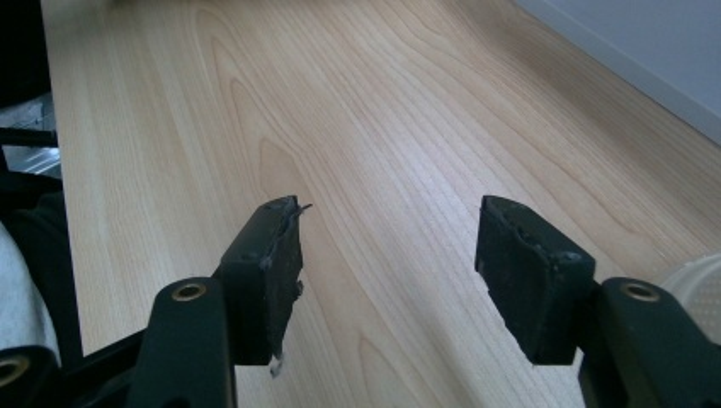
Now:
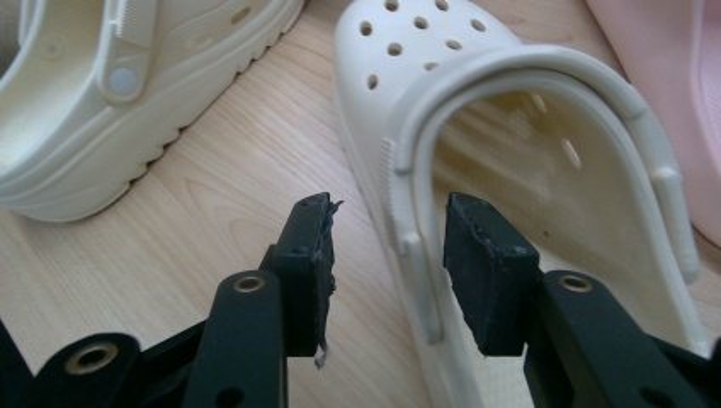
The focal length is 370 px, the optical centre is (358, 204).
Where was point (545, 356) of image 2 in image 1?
on the gripper
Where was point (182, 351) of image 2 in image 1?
on the gripper
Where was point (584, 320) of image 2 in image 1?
on the gripper
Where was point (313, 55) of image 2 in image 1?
[589, 197]
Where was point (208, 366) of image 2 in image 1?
on the gripper
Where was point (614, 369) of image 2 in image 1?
on the gripper
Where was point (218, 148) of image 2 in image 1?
[414, 300]
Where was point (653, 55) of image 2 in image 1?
out of view
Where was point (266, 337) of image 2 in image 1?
on the gripper
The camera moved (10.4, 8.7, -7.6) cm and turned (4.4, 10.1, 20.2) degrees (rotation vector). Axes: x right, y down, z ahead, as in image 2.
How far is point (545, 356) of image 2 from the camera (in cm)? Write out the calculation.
In image 1: it moves with the camera, so can't triangulate
Estimated depth ~ 7.0 cm
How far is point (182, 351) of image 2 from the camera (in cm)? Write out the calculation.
In image 1: it moves with the camera, so can't triangulate
Estimated depth ~ 6.6 cm
